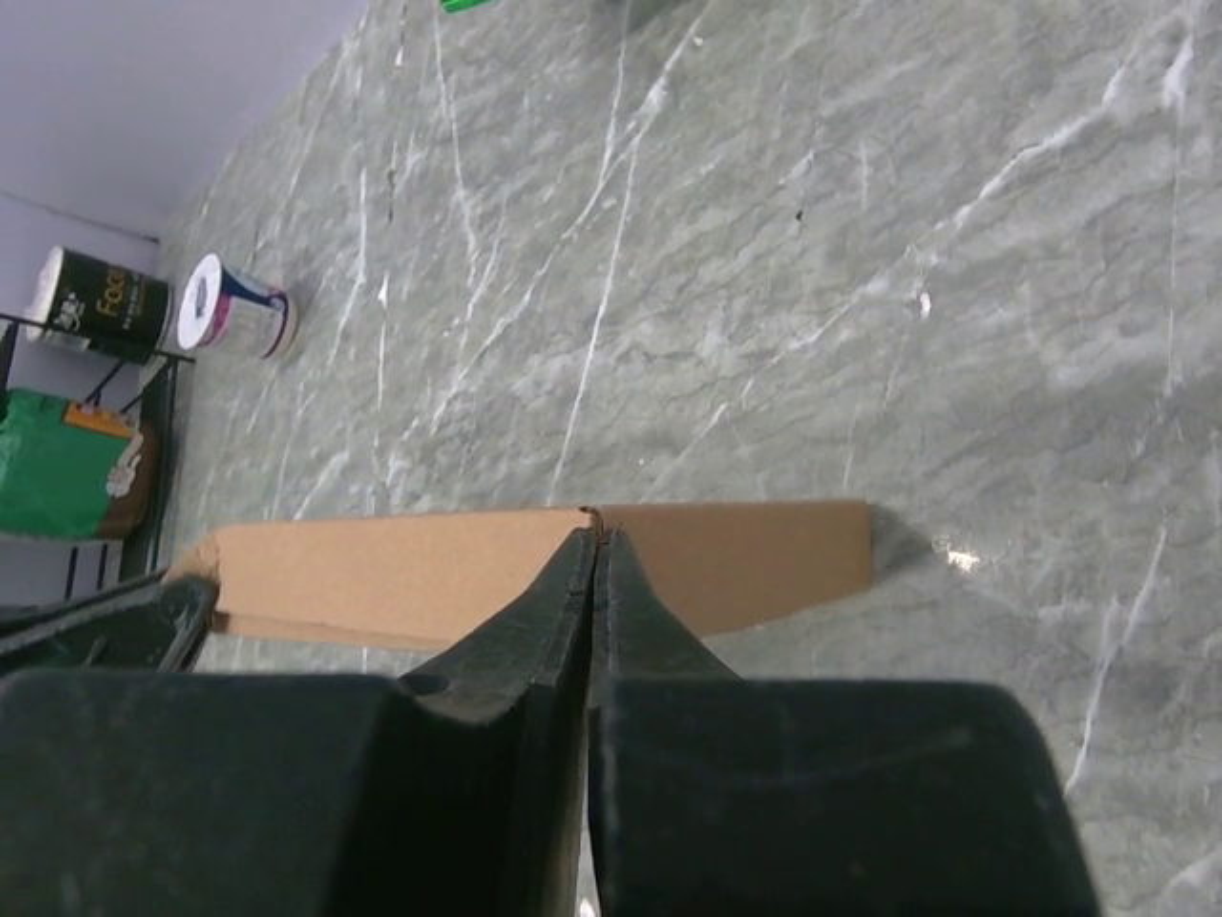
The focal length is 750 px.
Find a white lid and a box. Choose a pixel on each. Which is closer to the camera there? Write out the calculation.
White lid: pixel (197, 306), depth ≈ 55.5 cm
Box: pixel (401, 581), depth ≈ 20.0 cm
Compare the depths: 20.0 < 55.5
Closer: box
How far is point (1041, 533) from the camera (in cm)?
21.7
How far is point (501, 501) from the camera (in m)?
0.38
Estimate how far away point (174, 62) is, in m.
0.68
